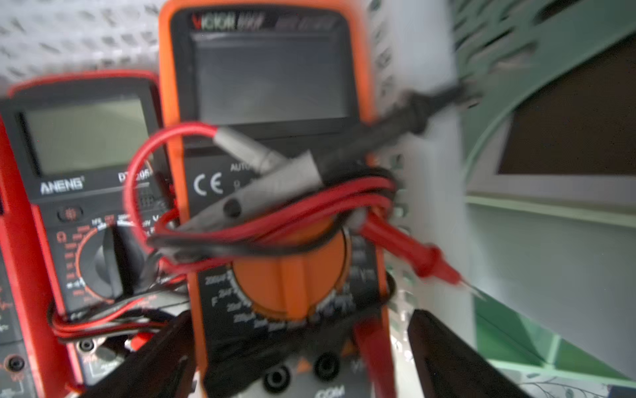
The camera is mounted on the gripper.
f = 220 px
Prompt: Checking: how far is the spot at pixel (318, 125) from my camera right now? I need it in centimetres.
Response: 8.8 cm.

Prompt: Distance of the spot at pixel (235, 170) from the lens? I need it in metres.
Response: 0.079 m.

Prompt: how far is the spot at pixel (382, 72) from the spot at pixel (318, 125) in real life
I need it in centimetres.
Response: 3.5 cm.

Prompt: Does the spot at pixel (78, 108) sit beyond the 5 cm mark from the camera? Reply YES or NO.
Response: YES.

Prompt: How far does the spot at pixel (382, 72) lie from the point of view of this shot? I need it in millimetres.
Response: 92 mm.

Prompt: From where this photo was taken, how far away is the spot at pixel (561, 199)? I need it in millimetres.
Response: 77 mm.

